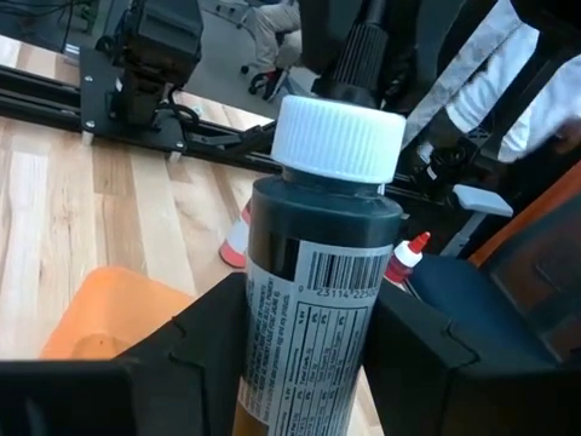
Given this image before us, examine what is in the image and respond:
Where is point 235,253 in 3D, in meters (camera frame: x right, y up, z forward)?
(-0.059, -0.038, 0.413)

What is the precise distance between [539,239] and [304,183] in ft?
5.343

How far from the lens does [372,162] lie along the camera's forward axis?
8.1cm

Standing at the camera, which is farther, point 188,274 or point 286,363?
point 188,274

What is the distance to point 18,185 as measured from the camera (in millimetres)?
351

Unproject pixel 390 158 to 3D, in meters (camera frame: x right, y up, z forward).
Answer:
(0.021, 0.012, 0.083)

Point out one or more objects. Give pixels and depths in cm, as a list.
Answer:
- dark food coloring bottle [320,285]: 8.1 cm

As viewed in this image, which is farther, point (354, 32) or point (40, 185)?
point (40, 185)

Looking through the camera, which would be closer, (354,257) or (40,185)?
(354,257)

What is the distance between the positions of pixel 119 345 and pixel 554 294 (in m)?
1.446

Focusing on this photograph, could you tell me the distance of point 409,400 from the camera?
7.2 centimetres

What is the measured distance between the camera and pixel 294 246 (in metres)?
0.080

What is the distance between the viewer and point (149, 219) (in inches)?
16.10

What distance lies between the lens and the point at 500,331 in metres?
1.288

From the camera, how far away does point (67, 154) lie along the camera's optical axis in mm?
417

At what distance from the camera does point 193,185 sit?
0.494m

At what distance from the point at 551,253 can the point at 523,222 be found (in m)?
0.272
